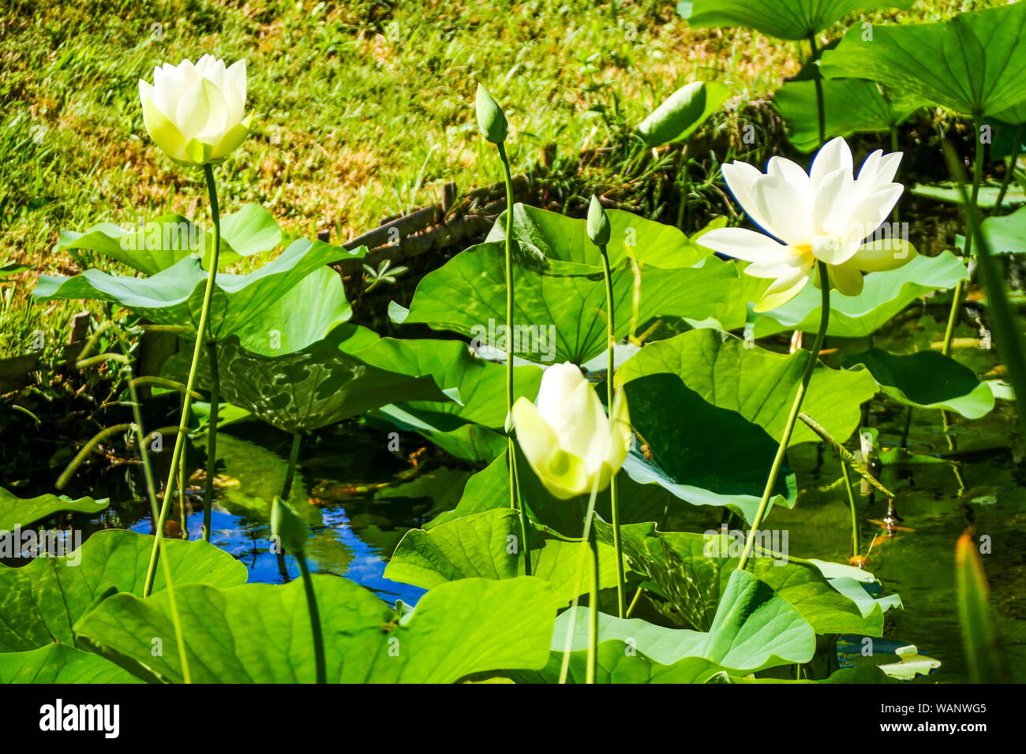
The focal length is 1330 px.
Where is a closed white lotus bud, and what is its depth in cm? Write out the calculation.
Pixel: (571, 433)
Endpoints: (547, 369), (599, 490)
Span in pixels = √((599 - 547)² + (490 - 369)²) = 132 px
True span ≈ 12.0 cm
Depth = focal length × true span / span in pixels = 1330 × 12.0 / 132 = 120.9 cm
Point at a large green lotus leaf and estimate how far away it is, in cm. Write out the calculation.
Pixel: (347, 624)
Endpoints: (80, 636), (552, 624)
Span in pixels = √((552 - 80)² + (636 - 624)²) = 472 px
True span ≈ 45.5 cm
Depth = focal length × true span / span in pixels = 1330 × 45.5 / 472 = 128.2 cm
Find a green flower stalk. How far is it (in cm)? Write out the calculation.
Pixel: (196, 142)
Endpoints: (147, 593), (204, 55)
Span in pixels = √((204 - 147)² + (593 - 55)²) = 541 px
True span ≈ 69.4 cm
Depth = focal length × true span / span in pixels = 1330 × 69.4 / 541 = 170.6 cm
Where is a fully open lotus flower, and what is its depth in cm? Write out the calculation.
Pixel: (814, 221)
Endpoints: (698, 241), (900, 196)
Span in pixels = √((900 - 698)² + (241 - 196)²) = 207 px
True span ≈ 22.9 cm
Depth = focal length × true span / span in pixels = 1330 × 22.9 / 207 = 147.1 cm
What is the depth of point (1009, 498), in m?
2.40
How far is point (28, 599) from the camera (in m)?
1.58
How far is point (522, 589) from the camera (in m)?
1.26
